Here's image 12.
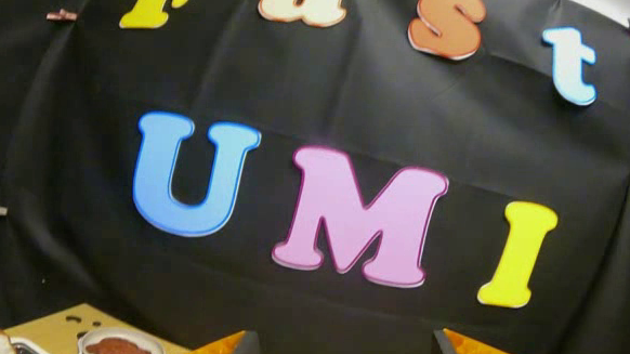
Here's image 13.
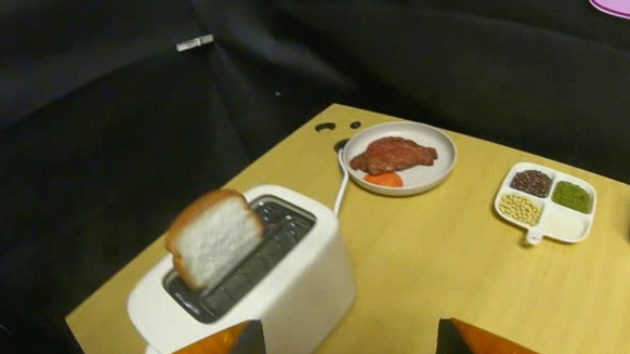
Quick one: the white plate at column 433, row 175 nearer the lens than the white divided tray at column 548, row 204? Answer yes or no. No.
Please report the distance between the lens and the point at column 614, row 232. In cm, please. 39.8 cm.
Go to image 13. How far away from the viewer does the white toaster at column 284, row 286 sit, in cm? 28.3 cm.
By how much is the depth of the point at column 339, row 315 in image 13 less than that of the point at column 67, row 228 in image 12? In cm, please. 47.3 cm.
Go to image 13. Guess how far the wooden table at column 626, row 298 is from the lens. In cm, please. 30.8 cm.
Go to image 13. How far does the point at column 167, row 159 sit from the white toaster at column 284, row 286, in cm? 78.3 cm.
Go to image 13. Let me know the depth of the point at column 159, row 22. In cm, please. 77.7 cm.
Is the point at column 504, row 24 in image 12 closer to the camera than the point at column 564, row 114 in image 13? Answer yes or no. No.
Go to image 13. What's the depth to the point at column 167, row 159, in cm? 94.2 cm.
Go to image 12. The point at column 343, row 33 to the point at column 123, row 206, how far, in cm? 75.3 cm.
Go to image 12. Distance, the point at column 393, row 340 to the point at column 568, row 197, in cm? 60.3 cm.
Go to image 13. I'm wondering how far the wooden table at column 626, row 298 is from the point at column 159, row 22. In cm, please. 114.2 cm.
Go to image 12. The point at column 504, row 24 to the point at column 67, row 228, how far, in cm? 140.6 cm.
